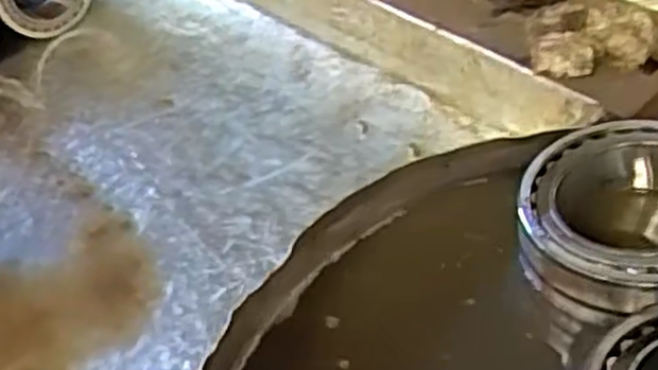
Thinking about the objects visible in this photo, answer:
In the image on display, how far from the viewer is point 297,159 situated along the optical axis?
0.97m

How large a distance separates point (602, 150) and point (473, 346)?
18.3 centimetres

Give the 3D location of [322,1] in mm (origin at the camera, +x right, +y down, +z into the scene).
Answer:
(-9, -241, 1069)

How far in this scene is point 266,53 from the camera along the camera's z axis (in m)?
1.12

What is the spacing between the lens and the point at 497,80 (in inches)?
35.00

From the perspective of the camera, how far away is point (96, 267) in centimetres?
89.4

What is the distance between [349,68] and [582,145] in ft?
1.68

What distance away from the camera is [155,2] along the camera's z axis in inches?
50.27

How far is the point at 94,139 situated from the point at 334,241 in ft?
1.83

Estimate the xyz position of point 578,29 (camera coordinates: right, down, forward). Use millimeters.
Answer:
(323, -202, 1032)

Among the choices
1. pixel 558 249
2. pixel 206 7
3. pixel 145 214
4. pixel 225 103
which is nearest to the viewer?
pixel 558 249

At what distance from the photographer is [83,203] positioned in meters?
0.97

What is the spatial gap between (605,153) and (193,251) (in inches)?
18.82

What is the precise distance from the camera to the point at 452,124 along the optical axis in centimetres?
95.9

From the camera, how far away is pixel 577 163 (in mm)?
588

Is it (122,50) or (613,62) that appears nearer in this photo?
(613,62)

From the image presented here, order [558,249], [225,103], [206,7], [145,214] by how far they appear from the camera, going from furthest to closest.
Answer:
1. [206,7]
2. [225,103]
3. [145,214]
4. [558,249]

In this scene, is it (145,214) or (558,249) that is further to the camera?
(145,214)

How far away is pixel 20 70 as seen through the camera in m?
1.18

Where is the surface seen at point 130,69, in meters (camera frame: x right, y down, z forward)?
(-0.274, -0.160, 1.136)

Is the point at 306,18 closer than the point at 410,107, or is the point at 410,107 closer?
the point at 410,107

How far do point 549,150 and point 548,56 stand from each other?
1.584 ft

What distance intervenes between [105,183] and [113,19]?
0.34 metres
